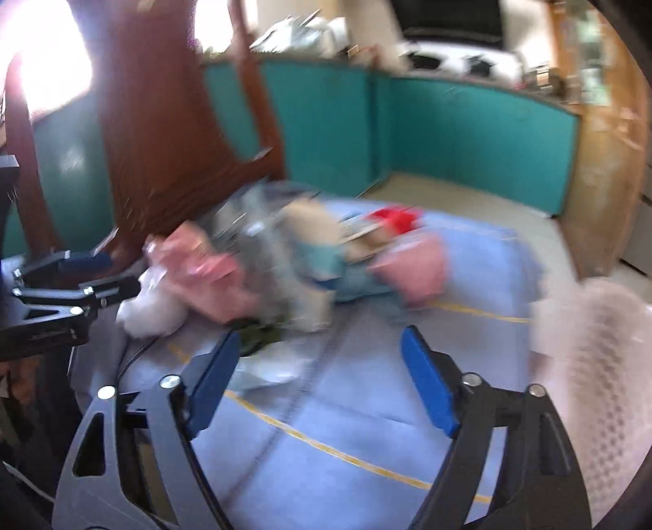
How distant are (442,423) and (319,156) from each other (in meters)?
1.029

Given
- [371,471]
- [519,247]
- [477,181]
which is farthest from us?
[477,181]

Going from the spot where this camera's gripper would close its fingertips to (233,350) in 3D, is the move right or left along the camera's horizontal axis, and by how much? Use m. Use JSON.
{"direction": "left", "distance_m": 0.041}

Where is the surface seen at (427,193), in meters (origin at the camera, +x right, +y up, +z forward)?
(0.654, 0.443, 1.434)

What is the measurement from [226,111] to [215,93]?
0.064 meters

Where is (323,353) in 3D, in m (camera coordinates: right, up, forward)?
(0.000, -0.072, 0.195)

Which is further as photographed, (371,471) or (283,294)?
(283,294)

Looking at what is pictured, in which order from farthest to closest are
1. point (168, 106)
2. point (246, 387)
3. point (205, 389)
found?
point (168, 106) > point (246, 387) > point (205, 389)

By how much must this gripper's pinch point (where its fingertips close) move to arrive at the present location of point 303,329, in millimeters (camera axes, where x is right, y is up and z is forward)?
(-18, -21, 88)

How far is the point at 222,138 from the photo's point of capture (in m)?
0.312

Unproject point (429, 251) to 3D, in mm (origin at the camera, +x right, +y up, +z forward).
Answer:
(86, 11, 191)

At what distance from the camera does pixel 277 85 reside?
655 millimetres

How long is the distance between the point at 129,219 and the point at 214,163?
147mm

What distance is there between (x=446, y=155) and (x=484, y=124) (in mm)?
357

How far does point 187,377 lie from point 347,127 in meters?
1.212

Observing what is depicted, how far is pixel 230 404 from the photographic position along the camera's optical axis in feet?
0.534

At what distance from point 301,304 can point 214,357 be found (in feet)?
0.419

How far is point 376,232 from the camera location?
21.5 cm

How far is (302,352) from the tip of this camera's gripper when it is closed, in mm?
80

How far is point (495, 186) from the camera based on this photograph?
1.308 meters

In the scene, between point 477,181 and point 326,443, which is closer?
point 326,443

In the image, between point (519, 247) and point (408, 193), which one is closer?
point (519, 247)

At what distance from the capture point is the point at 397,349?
18.8cm

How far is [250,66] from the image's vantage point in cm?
31.4

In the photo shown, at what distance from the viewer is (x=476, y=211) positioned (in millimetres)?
1242

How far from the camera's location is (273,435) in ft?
0.465

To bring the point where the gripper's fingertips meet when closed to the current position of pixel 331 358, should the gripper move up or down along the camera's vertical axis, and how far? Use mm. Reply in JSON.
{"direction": "down", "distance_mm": 38}
